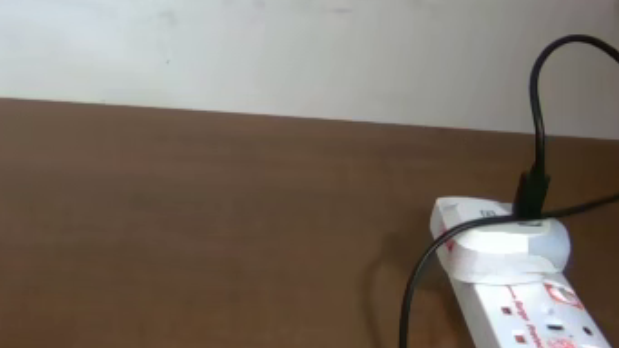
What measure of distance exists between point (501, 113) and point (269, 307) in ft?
1.27

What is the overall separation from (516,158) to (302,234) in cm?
26.5

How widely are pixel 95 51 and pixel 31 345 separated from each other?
1.190 ft

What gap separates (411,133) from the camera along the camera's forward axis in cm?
63.1

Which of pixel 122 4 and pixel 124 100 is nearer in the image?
pixel 122 4

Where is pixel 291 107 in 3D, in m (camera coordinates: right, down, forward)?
(-0.021, -0.070, 0.631)

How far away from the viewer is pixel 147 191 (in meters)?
0.47

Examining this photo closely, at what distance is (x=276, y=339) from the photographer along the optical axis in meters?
0.34

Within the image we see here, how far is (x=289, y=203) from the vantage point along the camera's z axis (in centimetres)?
47.9

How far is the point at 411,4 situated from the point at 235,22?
169 mm

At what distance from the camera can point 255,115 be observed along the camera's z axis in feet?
2.07

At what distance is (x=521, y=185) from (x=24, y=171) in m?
0.38

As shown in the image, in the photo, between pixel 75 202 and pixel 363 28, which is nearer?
pixel 75 202

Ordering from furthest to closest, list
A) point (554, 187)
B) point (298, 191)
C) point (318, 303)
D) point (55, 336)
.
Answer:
point (554, 187) > point (298, 191) > point (318, 303) > point (55, 336)

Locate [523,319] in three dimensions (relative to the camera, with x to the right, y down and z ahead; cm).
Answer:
(11.6, 8.1, 35.0)

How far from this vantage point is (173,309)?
0.35 meters

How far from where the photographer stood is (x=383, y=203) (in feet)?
1.63

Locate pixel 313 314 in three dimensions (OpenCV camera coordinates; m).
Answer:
(0.001, 0.086, 0.366)

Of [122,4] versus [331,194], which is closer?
[331,194]

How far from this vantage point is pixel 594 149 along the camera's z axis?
649 millimetres

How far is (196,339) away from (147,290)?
2.05 inches

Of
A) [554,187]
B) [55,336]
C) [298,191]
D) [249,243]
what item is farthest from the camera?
[554,187]

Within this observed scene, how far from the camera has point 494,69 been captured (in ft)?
2.06
